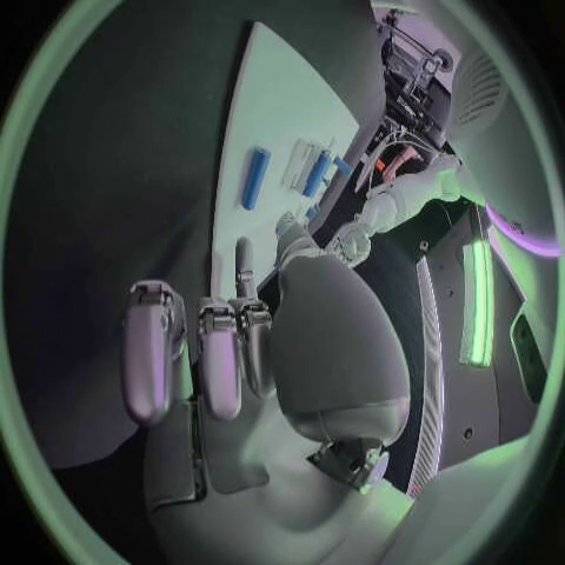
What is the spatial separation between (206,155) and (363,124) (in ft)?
1.485

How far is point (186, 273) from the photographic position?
0.154 m

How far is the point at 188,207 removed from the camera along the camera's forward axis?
0.360 ft

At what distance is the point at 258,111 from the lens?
0.099 meters

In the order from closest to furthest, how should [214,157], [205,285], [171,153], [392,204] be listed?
1. [171,153]
2. [214,157]
3. [205,285]
4. [392,204]

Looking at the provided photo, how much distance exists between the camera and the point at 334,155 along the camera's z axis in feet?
0.926

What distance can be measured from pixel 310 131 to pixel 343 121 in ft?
0.391

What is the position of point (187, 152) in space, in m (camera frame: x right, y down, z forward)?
(-0.059, -0.067, 0.080)

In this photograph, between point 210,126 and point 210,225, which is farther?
point 210,225

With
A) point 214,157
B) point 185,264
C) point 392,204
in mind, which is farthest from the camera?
point 392,204

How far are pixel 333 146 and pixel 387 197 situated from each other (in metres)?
0.303

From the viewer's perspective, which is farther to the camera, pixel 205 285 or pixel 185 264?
pixel 205 285

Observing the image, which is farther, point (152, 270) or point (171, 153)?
point (152, 270)

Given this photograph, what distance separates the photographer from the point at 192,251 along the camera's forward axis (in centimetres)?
14.3

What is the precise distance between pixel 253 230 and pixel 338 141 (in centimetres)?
23.4

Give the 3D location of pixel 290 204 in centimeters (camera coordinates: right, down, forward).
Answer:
(2.0, -11.1, 27.3)

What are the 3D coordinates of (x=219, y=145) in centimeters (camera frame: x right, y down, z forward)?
(-4.4, -8.1, 9.7)

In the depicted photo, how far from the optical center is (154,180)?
2.81 inches

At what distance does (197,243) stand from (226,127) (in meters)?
0.090

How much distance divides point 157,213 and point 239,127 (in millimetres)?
79

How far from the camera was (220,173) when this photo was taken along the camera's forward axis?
4.46 inches

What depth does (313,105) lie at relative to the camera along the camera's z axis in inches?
5.52

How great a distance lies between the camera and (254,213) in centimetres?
19.7
